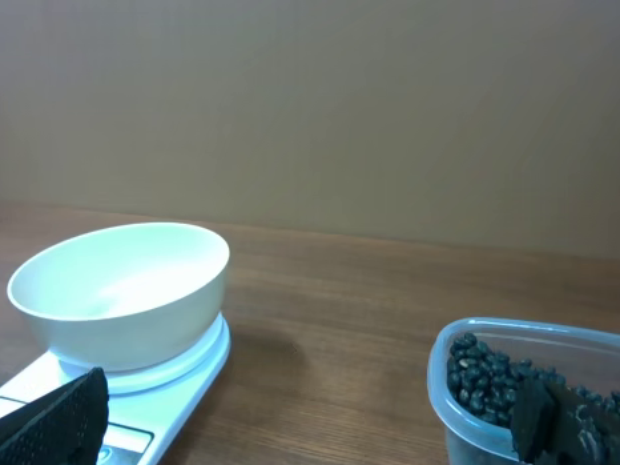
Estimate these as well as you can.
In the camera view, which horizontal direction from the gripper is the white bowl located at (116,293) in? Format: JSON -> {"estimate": "left"}
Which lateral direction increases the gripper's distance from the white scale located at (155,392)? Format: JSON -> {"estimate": "right"}
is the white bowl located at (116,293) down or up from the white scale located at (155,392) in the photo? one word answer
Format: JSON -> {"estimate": "up"}
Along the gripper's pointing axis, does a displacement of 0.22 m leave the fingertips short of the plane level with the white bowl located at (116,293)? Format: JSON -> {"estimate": true}
